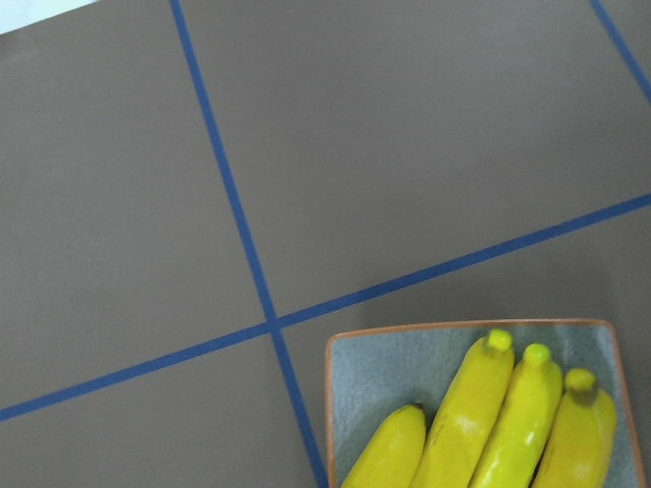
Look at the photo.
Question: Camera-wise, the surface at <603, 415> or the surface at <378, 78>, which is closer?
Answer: the surface at <603, 415>

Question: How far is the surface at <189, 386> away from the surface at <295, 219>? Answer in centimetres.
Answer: 17.8 cm

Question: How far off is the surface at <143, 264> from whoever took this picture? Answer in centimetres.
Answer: 44.7 cm

